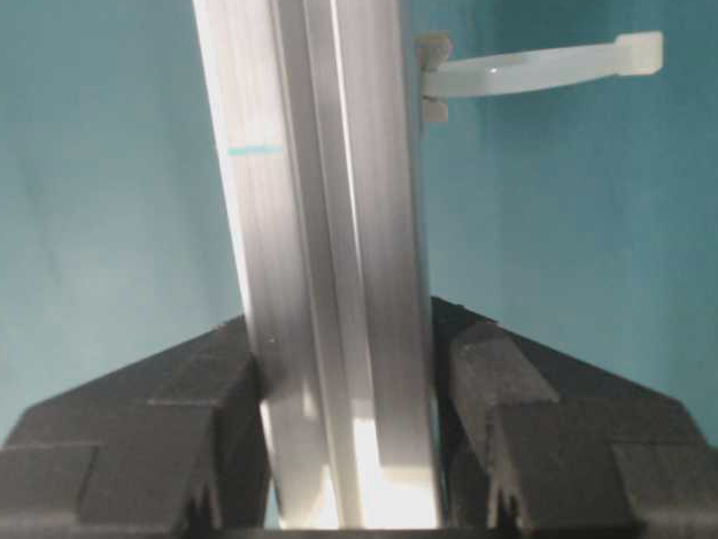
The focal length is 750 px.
**Work out how far the spot at [214, 181] is from the camera's viewpoint.**
34.3 cm

**Is the spot at [487, 224] more distant from the camera than 60 cm?**
No

**distance from camera to the spot at [716, 251]?**
32.1 cm

**The spot at [401, 155] and the spot at [341, 195]: distance?**
1.1 cm

